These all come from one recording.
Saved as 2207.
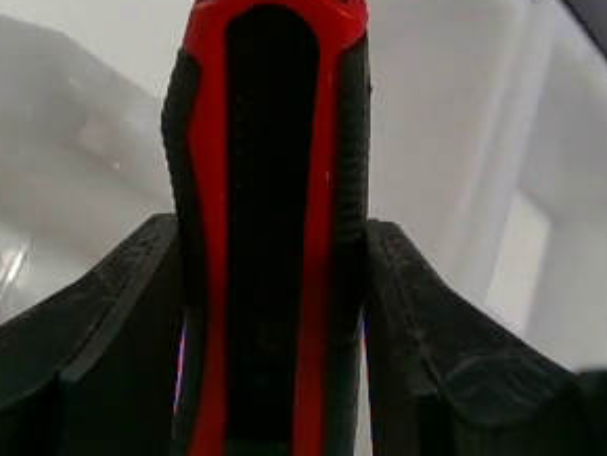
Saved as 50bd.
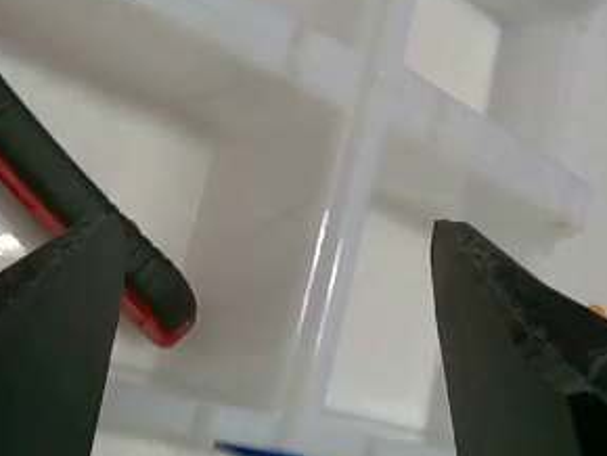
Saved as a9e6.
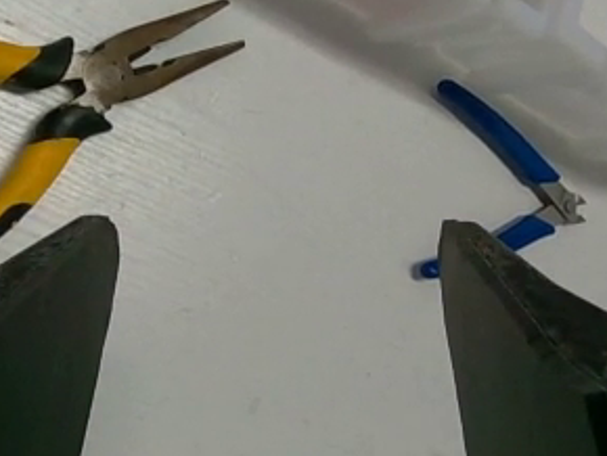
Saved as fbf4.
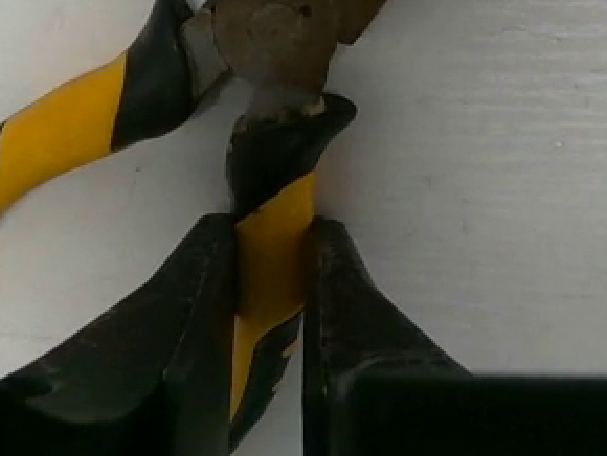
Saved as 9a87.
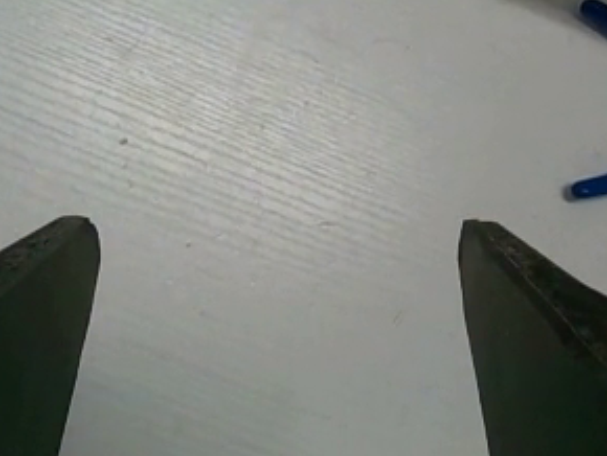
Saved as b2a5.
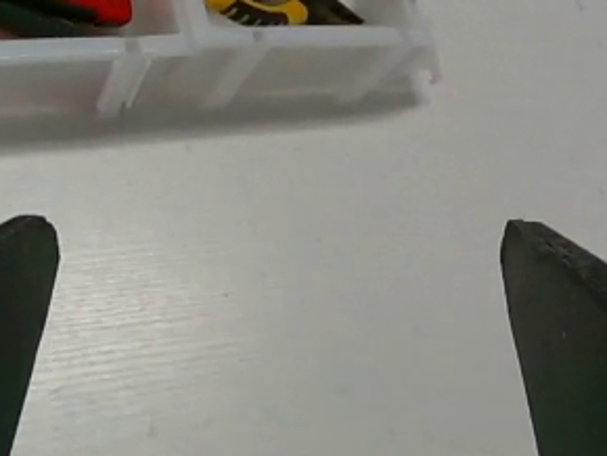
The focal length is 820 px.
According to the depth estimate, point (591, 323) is 10.5 cm from the camera.
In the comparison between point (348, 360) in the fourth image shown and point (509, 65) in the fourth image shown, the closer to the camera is point (348, 360) in the fourth image shown.
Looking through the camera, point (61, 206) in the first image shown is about 21.7 cm away.
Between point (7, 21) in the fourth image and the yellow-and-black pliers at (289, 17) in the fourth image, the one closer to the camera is the yellow-and-black pliers at (289, 17) in the fourth image.
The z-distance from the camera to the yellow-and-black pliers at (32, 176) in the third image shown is 27.3 cm.
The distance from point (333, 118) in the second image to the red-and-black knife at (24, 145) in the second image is 9.9 cm.
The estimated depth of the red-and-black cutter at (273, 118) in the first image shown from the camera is 12.3 cm.
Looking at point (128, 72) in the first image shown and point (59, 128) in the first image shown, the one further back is point (128, 72) in the first image shown.
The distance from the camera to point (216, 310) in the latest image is 43.6 cm.
